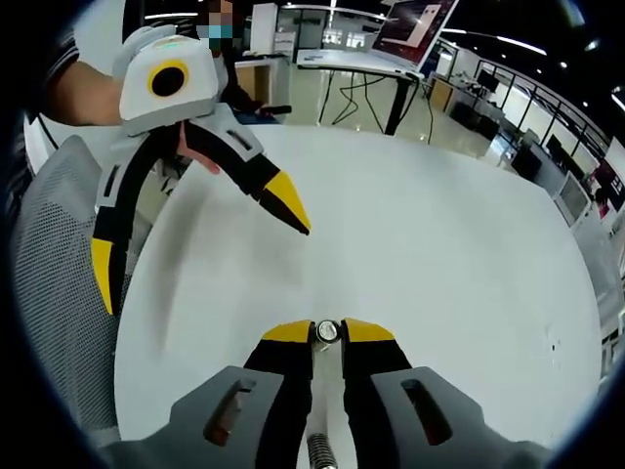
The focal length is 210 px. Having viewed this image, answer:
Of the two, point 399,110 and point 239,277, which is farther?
point 399,110

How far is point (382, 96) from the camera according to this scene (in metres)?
2.64

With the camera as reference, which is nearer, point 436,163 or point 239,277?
point 239,277

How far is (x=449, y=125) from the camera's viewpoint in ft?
9.78

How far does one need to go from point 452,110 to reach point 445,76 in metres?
0.92

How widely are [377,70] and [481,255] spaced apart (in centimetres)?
37.2

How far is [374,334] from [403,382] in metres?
0.04

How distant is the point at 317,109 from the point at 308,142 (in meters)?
2.28

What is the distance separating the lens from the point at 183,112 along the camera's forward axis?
104 millimetres

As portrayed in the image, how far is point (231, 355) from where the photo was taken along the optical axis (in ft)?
0.44

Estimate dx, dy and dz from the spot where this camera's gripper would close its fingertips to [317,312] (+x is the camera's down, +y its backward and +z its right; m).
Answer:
(0.008, -0.042, -0.007)

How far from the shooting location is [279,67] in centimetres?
132.0

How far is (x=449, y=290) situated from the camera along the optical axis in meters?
0.19

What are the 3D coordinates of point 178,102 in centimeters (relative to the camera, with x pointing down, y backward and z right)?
(-8.5, -9.2, -9.5)

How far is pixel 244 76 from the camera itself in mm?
1250

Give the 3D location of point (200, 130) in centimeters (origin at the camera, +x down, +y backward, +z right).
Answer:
(-7.6, -12.4, -9.2)

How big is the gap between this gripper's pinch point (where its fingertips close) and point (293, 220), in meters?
0.08

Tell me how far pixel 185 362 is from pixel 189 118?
0.20 metres

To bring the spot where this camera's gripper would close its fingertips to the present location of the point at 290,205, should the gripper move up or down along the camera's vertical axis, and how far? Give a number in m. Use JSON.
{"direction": "up", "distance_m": 0.079}

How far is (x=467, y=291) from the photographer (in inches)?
7.43

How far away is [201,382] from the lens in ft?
0.37

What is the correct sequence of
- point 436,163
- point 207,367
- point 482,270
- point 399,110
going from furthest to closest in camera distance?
1. point 399,110
2. point 436,163
3. point 482,270
4. point 207,367

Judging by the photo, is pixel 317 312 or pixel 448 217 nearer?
pixel 317 312

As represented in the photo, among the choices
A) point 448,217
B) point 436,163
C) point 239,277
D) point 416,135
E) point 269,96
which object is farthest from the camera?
point 416,135

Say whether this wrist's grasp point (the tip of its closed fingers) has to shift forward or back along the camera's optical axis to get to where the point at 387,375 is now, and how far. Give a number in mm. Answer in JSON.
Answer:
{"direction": "back", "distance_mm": 73}

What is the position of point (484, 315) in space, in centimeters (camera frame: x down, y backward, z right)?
(9.8, -17.0, 19.0)

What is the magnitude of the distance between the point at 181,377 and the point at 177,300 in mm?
75
